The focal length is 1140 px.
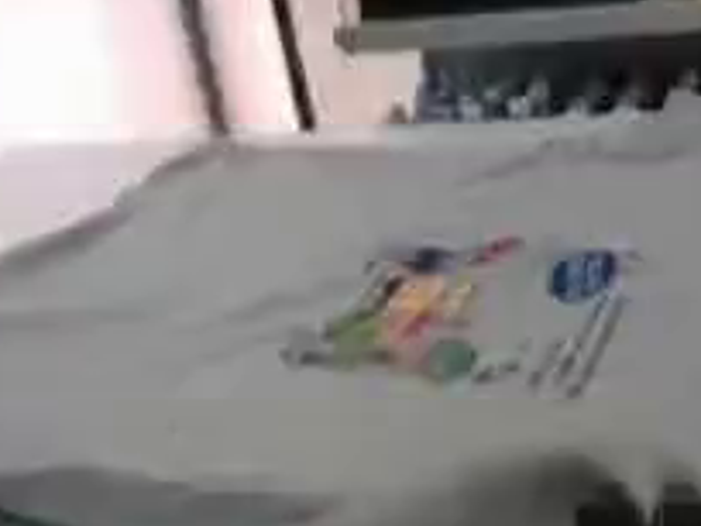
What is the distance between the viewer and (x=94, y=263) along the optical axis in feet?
2.21

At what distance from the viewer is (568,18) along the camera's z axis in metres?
1.50

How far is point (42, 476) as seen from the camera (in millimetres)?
404

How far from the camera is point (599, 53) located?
67.53 inches

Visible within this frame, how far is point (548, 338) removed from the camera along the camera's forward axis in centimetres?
46.8

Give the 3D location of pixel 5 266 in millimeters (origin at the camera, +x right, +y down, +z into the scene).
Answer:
(-183, 2, 685)

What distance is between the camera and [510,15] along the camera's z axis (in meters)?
1.53

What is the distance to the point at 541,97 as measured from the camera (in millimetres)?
1649

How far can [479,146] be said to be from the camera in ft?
2.53

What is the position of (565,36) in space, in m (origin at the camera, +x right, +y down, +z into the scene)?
(0.290, -0.307, 1.523)

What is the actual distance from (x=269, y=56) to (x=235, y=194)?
5.827 ft

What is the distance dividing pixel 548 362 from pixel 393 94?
1966 mm

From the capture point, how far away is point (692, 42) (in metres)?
1.64

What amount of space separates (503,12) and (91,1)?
1355mm

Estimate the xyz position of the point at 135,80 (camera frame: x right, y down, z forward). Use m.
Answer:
(-0.451, -0.400, 2.688)
